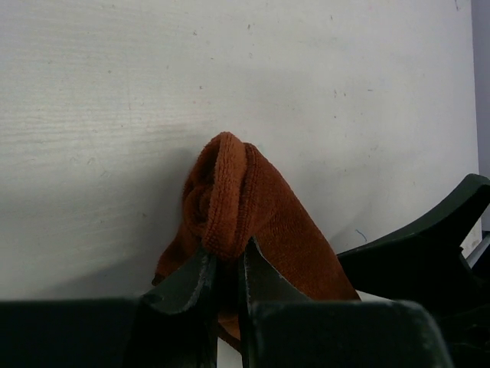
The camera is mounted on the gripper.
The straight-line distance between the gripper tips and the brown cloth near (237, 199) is 0.032 m.
